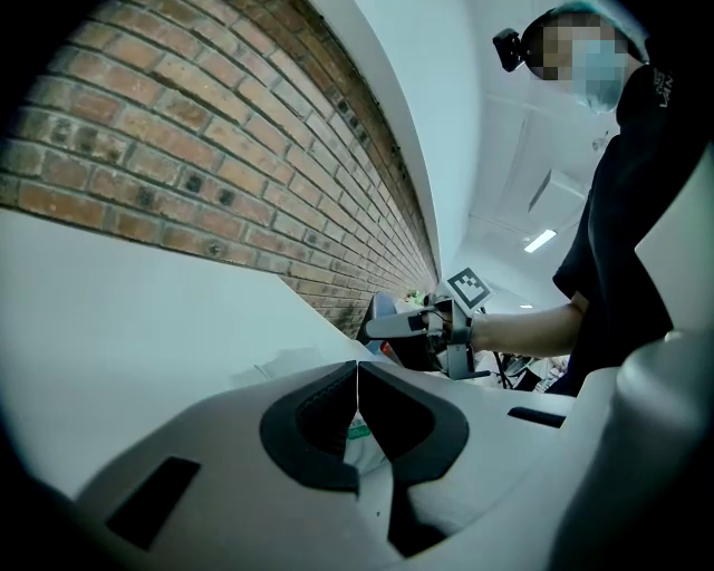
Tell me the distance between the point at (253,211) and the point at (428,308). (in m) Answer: 0.440
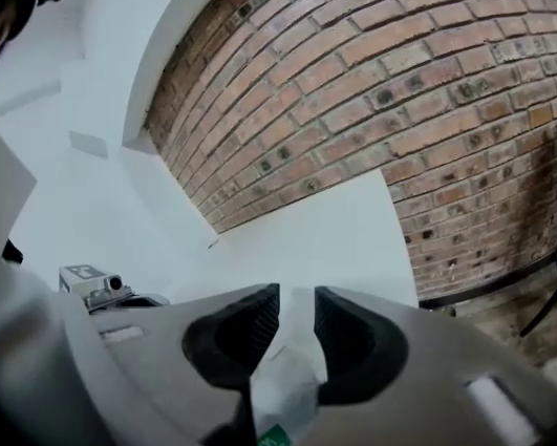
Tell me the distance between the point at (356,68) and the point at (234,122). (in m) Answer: 0.368
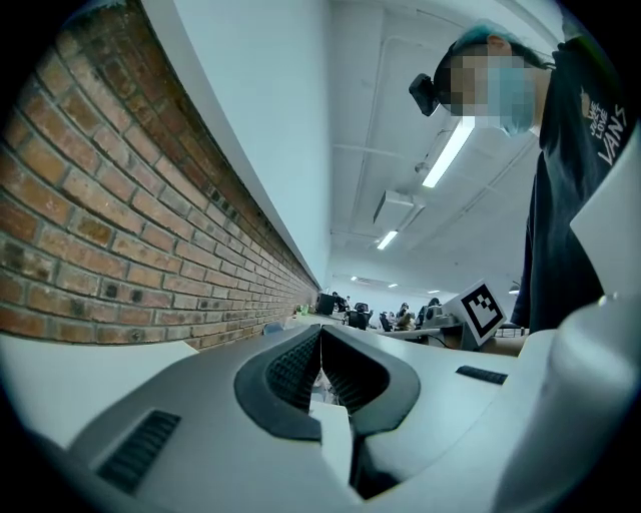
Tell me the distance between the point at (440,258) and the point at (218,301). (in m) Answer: 6.656
